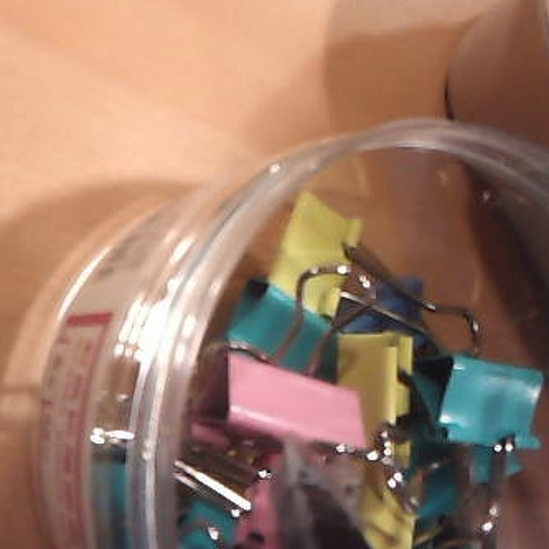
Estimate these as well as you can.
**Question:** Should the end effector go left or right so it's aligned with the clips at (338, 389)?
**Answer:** right

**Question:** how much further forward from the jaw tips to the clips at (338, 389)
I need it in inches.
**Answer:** 1.1

